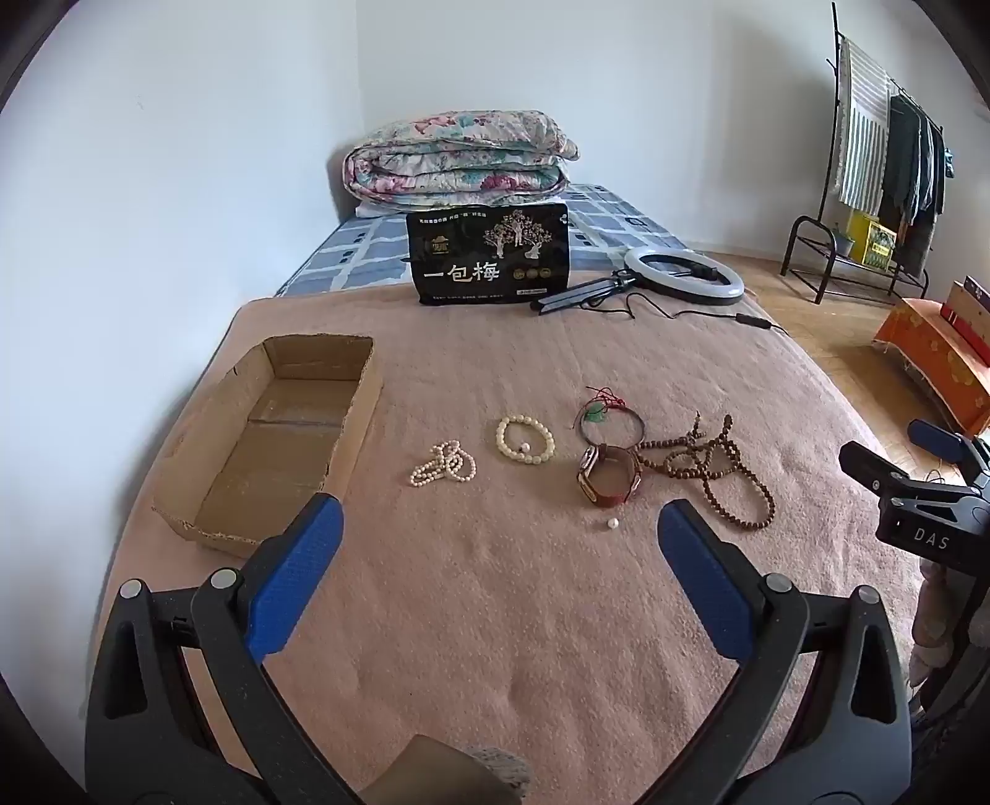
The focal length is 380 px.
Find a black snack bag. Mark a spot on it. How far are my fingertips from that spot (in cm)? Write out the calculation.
Where the fingertips would meet: at (495, 490), depth ≈ 13.1 cm
Black snack bag: at (486, 256), depth ≈ 54.0 cm
Forward = object depth - fingertip depth = 54.0 - 13.1 = 40.9 cm
Right of the fingertips ≈ -1.4 cm
Down from the fingertips ≈ -23.3 cm
Straight-line distance = √(forward² + right² + down²) = √(40.9² + (-1.4)² + (-23.3)²) = 47.1 cm
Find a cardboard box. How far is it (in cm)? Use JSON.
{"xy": [279, 428], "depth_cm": 37.5}
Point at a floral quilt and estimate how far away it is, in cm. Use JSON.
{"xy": [451, 158], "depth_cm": 102.2}
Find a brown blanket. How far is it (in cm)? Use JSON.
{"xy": [486, 610], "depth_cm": 24.5}
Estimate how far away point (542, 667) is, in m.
0.211
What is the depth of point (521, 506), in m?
0.314
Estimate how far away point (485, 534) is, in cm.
29.5
